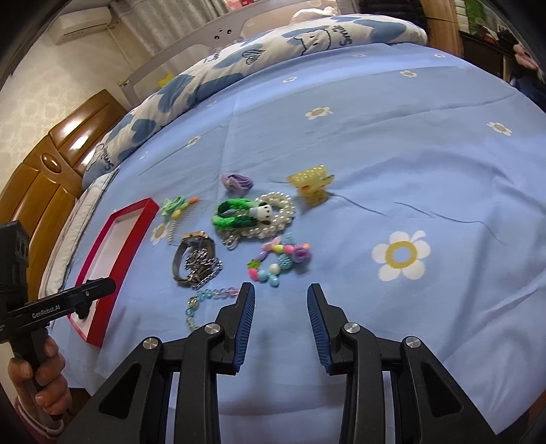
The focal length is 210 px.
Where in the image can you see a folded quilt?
(273,44)

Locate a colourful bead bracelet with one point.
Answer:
[280, 260]

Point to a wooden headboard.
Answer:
(44, 164)

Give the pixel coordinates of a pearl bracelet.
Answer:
(280, 212)

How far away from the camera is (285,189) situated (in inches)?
9.59

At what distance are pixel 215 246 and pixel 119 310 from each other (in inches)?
7.59

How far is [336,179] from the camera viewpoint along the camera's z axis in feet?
0.723

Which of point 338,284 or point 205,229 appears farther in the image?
point 205,229

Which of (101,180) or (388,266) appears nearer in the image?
(388,266)

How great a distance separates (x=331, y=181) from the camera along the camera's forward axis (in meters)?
0.201

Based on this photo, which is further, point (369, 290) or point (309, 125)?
point (309, 125)

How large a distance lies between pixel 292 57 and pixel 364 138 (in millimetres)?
696

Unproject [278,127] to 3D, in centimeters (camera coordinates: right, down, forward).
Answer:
(0.2, -19.1, 34.3)

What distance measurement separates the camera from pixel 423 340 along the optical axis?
9.7 cm

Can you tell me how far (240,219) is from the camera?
0.209 meters

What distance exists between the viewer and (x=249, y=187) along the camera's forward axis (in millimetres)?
266

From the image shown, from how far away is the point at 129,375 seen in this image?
48 millimetres

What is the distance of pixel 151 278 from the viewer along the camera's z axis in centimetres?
24.6

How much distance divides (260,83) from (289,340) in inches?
29.85

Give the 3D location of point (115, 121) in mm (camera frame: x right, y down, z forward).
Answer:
(-1308, -916, 1130)

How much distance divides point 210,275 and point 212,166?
0.224 metres
